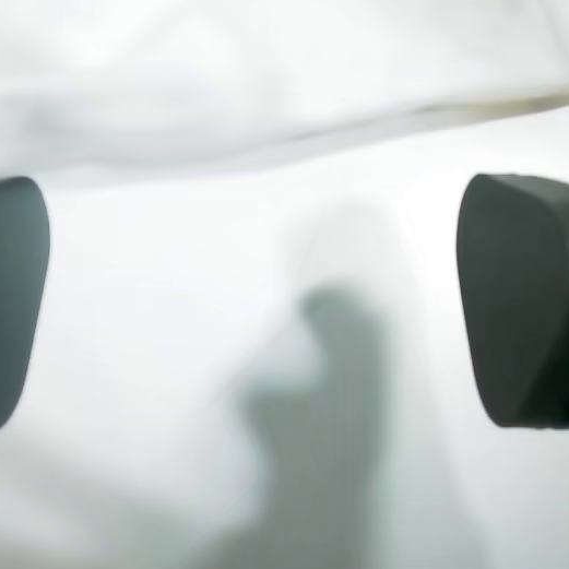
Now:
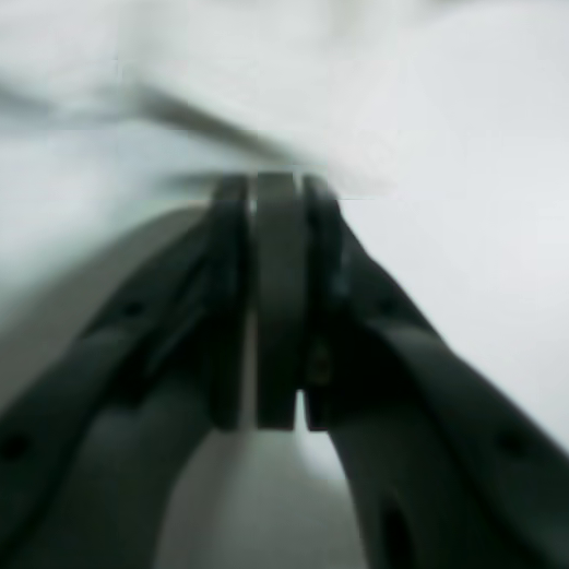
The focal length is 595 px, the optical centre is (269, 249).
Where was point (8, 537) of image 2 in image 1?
on the gripper
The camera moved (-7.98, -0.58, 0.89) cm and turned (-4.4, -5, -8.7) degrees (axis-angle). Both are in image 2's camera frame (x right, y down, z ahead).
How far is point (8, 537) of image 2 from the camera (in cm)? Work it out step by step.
Same point in image 1: it moves with the camera, so can't triangulate
Depth by eye: about 5.2 cm
